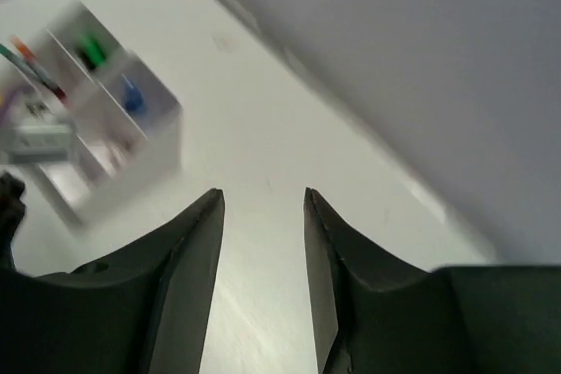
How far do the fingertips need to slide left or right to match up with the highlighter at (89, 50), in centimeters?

left 23.6

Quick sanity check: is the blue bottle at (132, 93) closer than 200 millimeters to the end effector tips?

No.

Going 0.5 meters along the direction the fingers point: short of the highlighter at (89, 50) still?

No.

